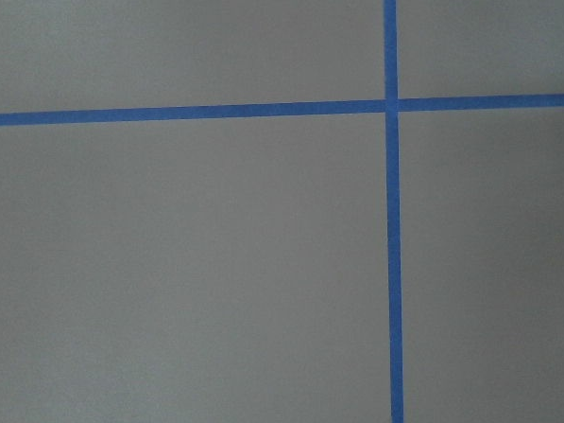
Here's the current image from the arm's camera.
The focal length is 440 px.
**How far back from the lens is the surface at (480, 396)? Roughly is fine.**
around 35 centimetres

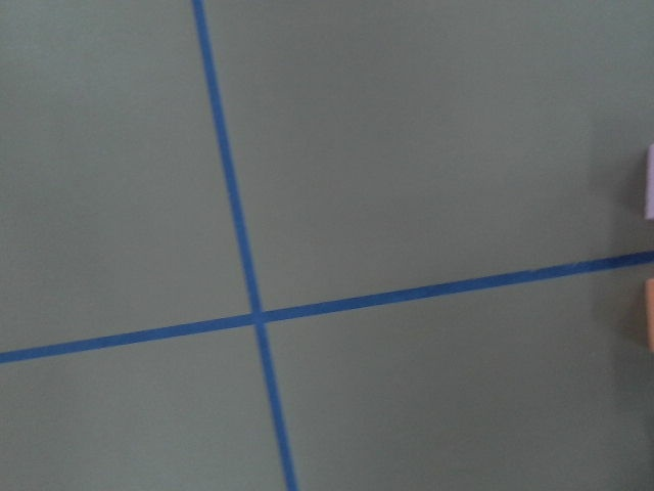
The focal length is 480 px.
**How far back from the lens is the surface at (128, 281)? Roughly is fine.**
around 42 centimetres

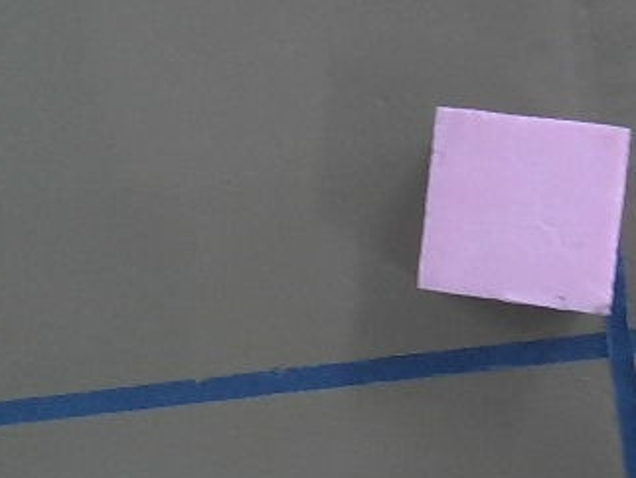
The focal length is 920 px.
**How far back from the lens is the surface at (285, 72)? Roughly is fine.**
around 37 centimetres

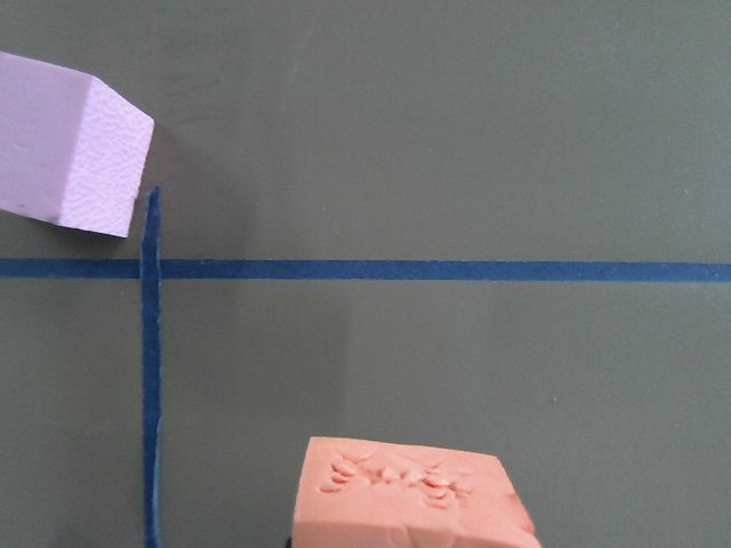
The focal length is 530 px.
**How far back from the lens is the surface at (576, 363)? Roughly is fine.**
around 27 centimetres

